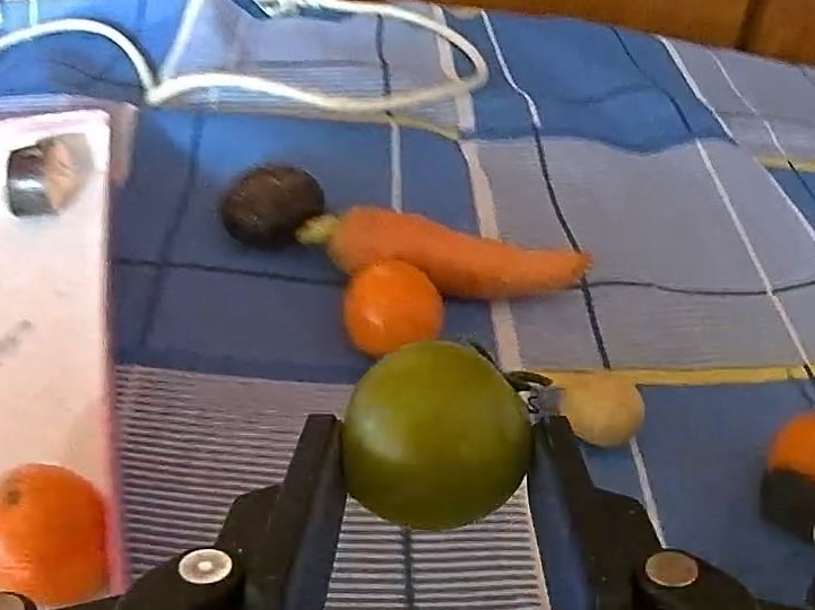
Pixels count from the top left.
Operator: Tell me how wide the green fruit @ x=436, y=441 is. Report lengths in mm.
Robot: approximately 32 millimetres
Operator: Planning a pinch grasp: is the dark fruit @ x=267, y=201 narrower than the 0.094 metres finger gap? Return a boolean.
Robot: true
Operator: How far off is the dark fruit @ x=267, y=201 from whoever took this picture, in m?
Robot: approximately 0.276 metres
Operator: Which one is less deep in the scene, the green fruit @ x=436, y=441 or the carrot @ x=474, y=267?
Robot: the green fruit
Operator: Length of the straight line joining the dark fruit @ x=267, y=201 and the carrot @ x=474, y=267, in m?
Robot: approximately 0.088 metres
